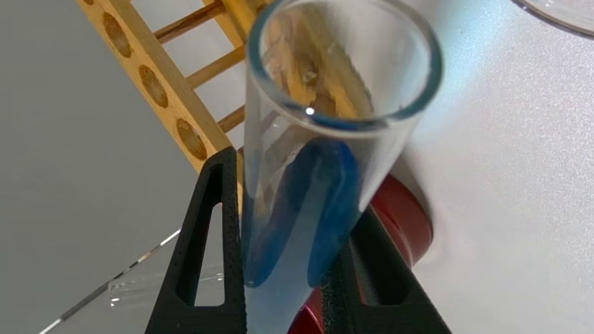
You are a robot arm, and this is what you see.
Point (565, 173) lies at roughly 7.3 in from the camera.
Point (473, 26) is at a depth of 7.0 in.
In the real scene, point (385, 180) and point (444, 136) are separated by 1.9 in, point to point.
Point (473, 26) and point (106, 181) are 12.2 in apart.
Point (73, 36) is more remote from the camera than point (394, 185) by 5.1 in.
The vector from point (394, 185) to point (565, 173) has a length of 3.4 in.
